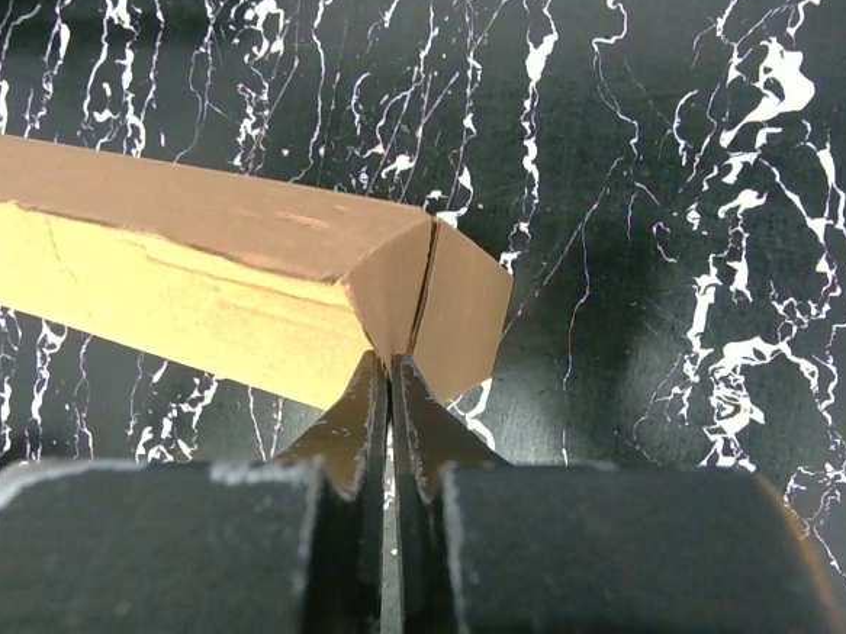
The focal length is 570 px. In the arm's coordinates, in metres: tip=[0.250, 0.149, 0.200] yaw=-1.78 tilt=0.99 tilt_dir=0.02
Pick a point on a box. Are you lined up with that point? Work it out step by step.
Box: at (134, 264)
Going straight down, the gripper lands at: (503, 349)
Offset right in the image ~ -0.086 m
Offset up in the image ~ 0.031 m
Image right, in the arm's axes = (cos(yaw), sin(yaw)) = (cos(-1.78), sin(-1.78)) = (-0.208, -0.978)
Image up, in the arm's axes = (-sin(yaw), cos(yaw)) = (0.978, -0.208)
Move = offset right * image right + offset up * image up = -0.086 * (-0.208, -0.978) + 0.031 * (0.978, -0.208) = (0.048, 0.078) m
Target = tip + move = (0.250, 0.149) + (0.048, 0.078) = (0.298, 0.227) m
Length of the move = sqrt(0.048**2 + 0.078**2) = 0.092 m
Lined up (within 0.02 m)? 0.092 >= 0.02, so no
